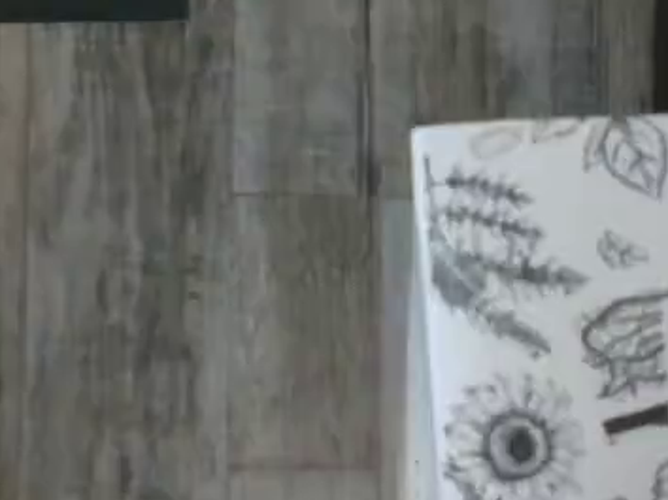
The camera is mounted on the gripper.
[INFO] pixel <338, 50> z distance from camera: 16.2in.
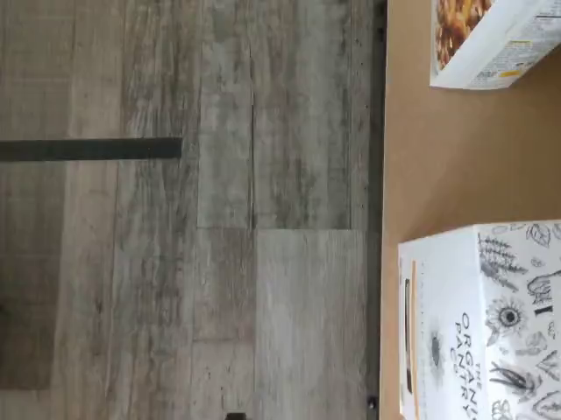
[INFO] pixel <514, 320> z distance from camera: 7.8in.
